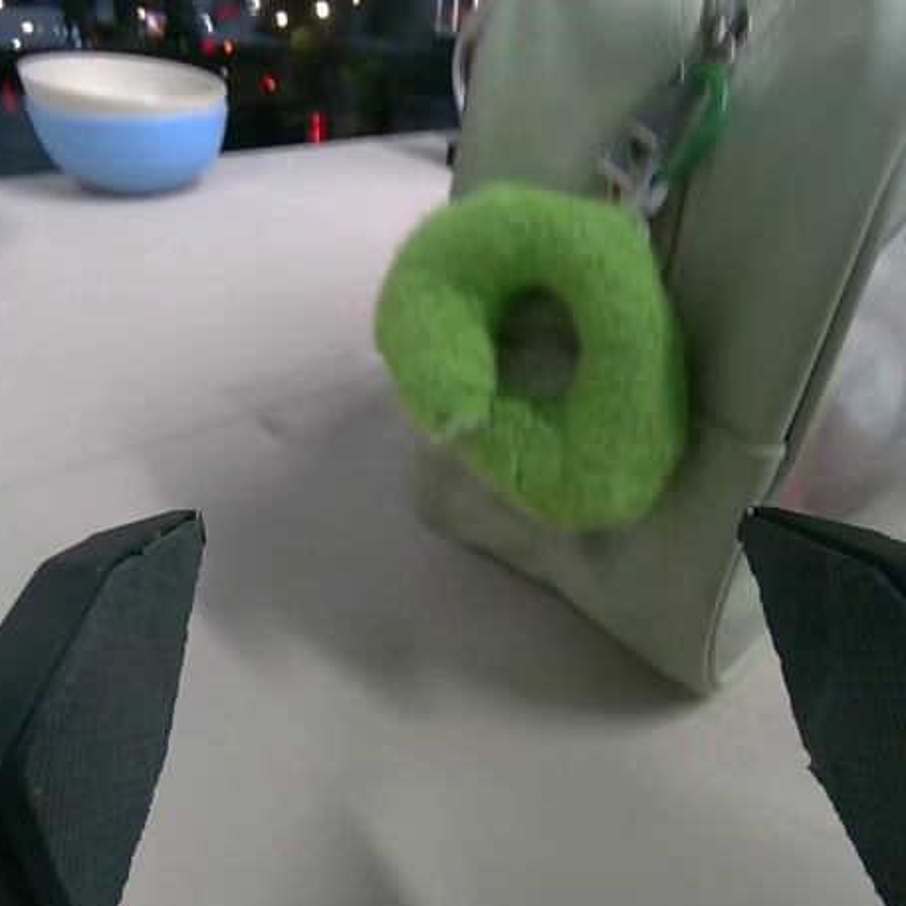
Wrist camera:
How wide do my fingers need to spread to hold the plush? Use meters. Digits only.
0.050
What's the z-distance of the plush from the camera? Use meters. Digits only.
0.149
